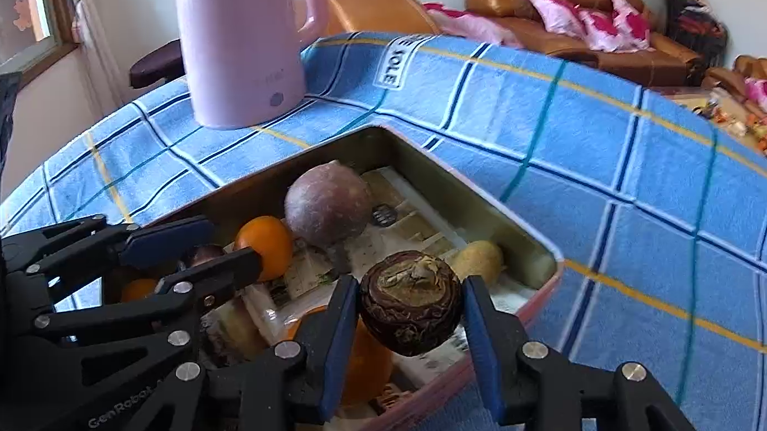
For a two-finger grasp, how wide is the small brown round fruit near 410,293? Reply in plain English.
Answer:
I'd estimate 3.5 cm.
